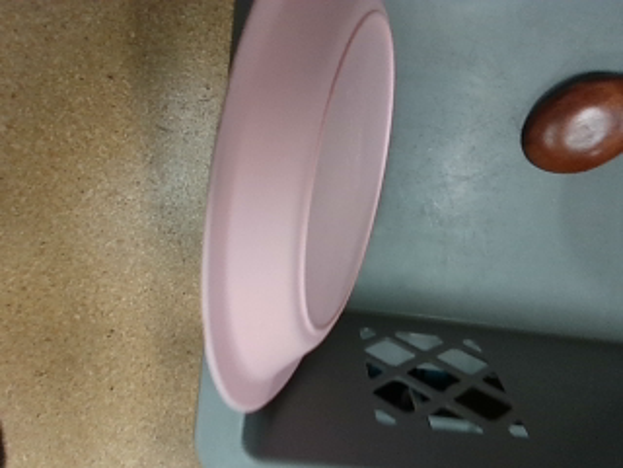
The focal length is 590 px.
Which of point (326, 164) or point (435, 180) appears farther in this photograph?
point (435, 180)

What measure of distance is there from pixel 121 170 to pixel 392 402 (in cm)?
19.8

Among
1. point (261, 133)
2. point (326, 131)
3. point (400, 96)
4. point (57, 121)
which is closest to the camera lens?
point (261, 133)

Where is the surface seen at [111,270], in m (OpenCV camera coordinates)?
(-0.123, 0.022, 0.350)

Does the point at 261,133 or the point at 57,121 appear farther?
the point at 57,121

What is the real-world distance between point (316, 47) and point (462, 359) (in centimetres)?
17.9

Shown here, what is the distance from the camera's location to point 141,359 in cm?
36.5

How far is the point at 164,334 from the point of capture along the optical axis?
1.185 feet

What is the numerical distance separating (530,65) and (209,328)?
20.9 cm

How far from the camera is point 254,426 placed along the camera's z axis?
20.6 cm

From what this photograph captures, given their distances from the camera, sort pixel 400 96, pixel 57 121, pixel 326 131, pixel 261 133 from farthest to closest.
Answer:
pixel 57 121 → pixel 400 96 → pixel 326 131 → pixel 261 133

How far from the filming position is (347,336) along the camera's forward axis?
0.28m

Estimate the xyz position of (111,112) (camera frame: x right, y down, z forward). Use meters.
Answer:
(-0.114, -0.066, 0.326)

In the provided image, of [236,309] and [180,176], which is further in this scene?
[180,176]

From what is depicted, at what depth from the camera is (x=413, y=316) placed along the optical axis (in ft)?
1.02

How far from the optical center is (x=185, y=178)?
337 millimetres

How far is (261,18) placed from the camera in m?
0.14

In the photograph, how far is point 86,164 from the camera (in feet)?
1.09

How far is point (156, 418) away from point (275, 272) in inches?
10.21

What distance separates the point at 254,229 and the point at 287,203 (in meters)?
0.01

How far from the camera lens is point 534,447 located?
0.734 ft

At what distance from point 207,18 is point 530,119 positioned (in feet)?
0.57

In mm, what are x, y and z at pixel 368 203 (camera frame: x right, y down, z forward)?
(19, -12, 243)
